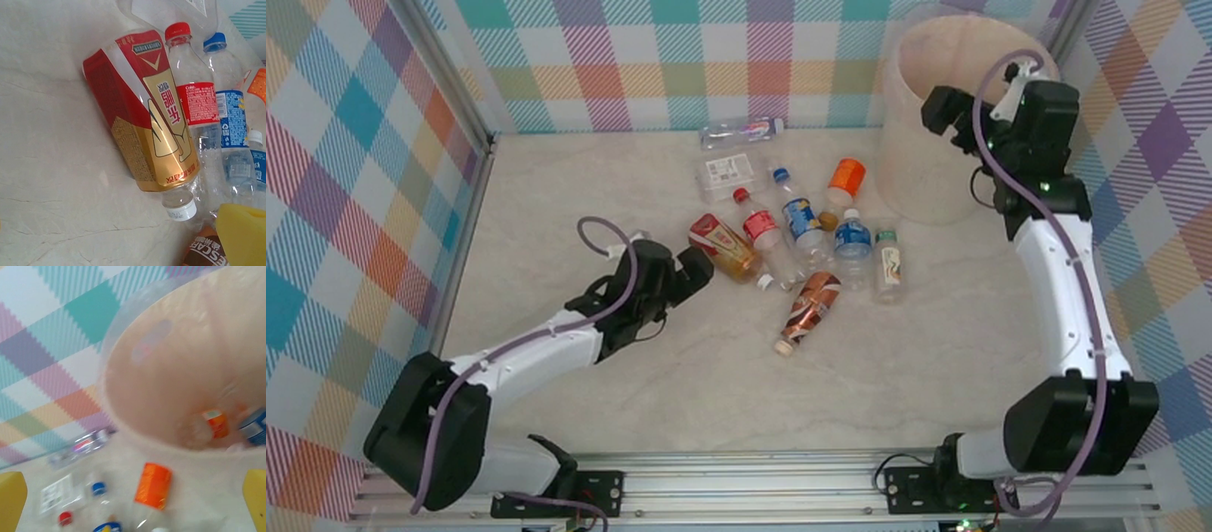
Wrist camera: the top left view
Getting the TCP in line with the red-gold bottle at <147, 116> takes 34 mm to the right and 7 mm up.
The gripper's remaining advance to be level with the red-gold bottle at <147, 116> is 97 mm.
